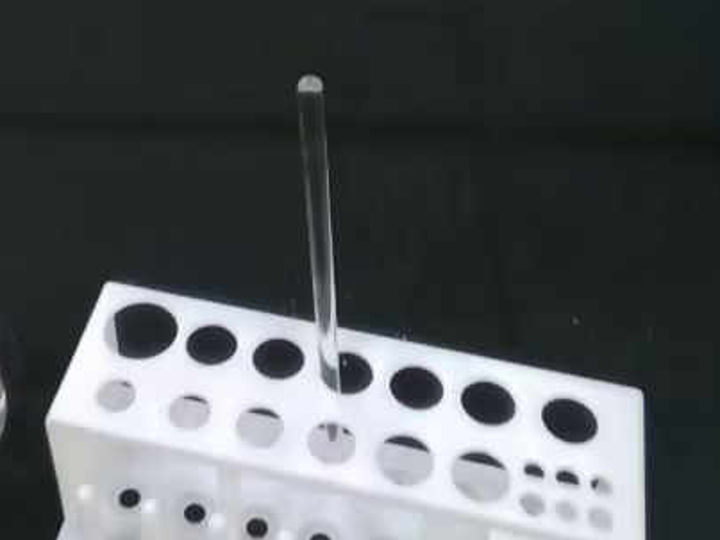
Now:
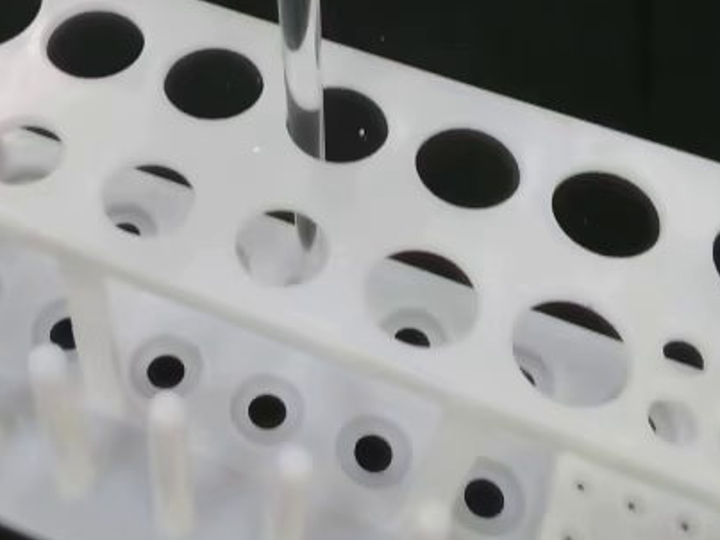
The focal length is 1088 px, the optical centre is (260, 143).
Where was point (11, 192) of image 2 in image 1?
[188, 434]
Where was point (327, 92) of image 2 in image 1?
[340, 355]
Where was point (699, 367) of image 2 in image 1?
[541, 476]
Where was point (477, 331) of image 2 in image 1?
[435, 473]
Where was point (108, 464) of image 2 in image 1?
out of view
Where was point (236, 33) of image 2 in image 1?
[286, 328]
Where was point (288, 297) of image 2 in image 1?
[340, 469]
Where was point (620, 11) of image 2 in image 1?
[489, 262]
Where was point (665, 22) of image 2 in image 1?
[516, 266]
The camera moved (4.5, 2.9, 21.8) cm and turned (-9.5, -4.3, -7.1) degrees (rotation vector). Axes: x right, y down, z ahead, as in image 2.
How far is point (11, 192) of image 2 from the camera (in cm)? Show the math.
Same point in image 1: (188, 434)
Lens distortion: small
Without the rotation = (188, 434) rotated by (9.5, 4.3, 7.1) degrees = (247, 241)
Parallax in x = 247 - 11 = 236 px
Pixels from centre = 247 - 260 = -13 px
Depth = (focal length * move right - pixels from centre * move ahead) / parallax = (1088 * 4.5 - (-13) * 21.8) / 236 = (4896 - (-283.4)) / 236 = 5179.4 / 236 = 21.9 cm
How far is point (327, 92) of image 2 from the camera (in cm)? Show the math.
Same point in image 1: (340, 355)
Lens distortion: small
Without the rotation = (340, 355) rotated by (9.5, 4.3, 7.1) degrees = (405, 186)
Parallax in y = 186 - 92 = 94 px
Pixels from centre = 186 - 143 = 43 px
Depth = (focal length * move down - pixels from centre * move ahead) / parallax = (1088 * 2.9 - 43 * 21.8) / 94 = (3155.2 - 937.4) / 94 = 2217.8 / 94 = 23.6 cm
